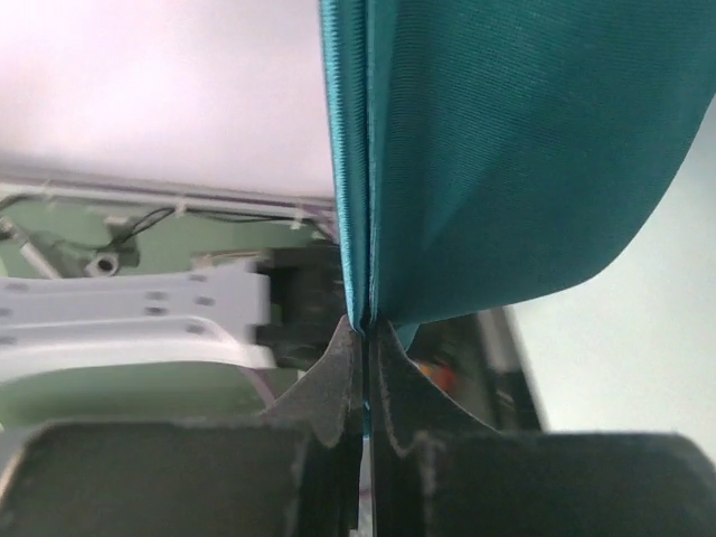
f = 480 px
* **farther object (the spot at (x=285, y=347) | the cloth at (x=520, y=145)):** spot at (x=285, y=347)
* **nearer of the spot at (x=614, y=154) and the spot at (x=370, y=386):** spot at (x=370, y=386)
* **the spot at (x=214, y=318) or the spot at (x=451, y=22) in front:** spot at (x=451, y=22)
